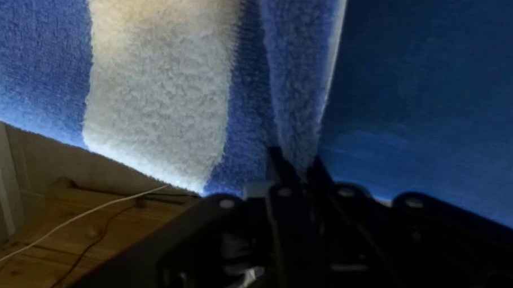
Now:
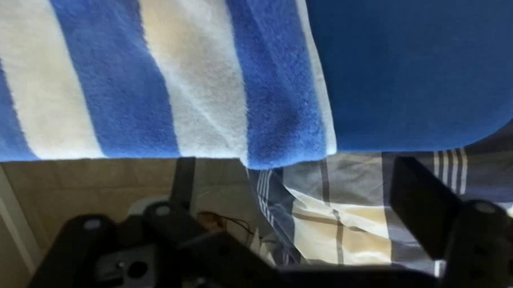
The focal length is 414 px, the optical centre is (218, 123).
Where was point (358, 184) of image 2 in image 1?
hidden
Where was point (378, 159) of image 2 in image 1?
hidden
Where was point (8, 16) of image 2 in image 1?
out of view
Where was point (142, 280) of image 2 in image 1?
on the gripper
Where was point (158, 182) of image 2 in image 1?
hidden
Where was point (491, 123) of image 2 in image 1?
out of view
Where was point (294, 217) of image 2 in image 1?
hidden
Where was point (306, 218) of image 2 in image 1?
hidden
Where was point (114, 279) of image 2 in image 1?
on the gripper
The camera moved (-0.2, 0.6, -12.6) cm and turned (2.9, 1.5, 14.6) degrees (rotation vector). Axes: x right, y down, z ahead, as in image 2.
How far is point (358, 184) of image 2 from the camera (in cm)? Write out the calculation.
In image 1: hidden, so can't triangulate
Estimated depth ≈ 57.0 cm
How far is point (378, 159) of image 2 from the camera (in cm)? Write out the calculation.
In image 1: hidden, so can't triangulate
Estimated depth ≈ 54.3 cm
